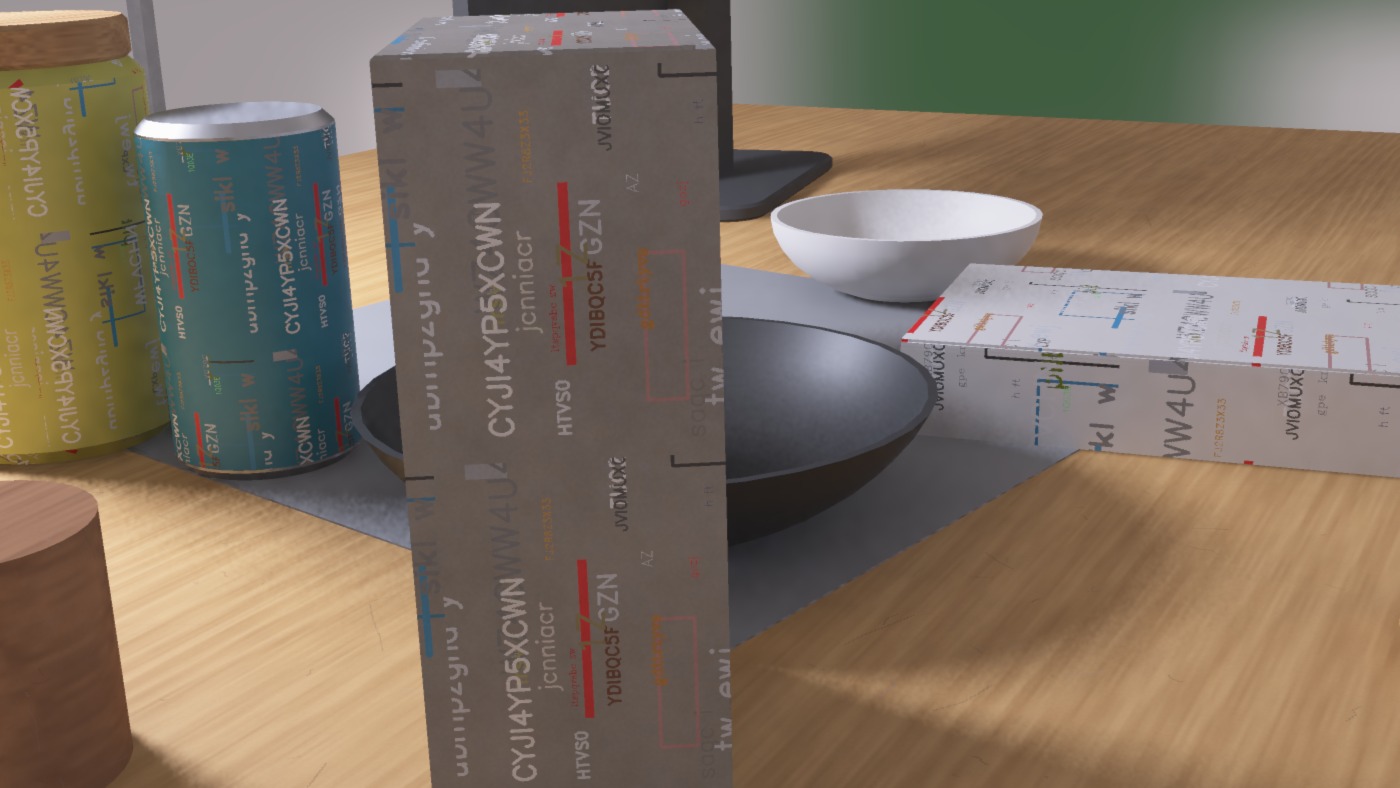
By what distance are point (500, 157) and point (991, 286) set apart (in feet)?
1.284

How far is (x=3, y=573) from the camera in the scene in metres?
0.335

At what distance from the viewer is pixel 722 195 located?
100.0 centimetres

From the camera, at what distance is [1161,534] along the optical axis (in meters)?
0.489

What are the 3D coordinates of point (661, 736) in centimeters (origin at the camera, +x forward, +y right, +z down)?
(32.1, -0.8, 6.8)

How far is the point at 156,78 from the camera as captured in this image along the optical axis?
12.160ft

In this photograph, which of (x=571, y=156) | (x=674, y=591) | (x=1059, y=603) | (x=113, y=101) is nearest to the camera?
(x=571, y=156)

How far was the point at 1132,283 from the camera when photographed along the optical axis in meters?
0.644

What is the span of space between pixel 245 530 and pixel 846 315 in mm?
327

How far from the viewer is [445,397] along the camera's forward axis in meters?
0.297

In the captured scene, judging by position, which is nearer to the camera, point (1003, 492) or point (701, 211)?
point (701, 211)

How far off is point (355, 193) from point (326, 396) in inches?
22.51

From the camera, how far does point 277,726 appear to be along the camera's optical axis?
15.32 inches

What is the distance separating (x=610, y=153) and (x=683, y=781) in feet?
0.417

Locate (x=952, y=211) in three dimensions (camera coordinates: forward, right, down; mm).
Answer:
(836, 131, -95)

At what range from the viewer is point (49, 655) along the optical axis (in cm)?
34.6

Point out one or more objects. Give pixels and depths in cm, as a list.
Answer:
- can (251, 286): 53.1 cm
- box (561, 393): 29.8 cm

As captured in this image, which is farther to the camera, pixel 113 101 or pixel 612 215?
pixel 113 101
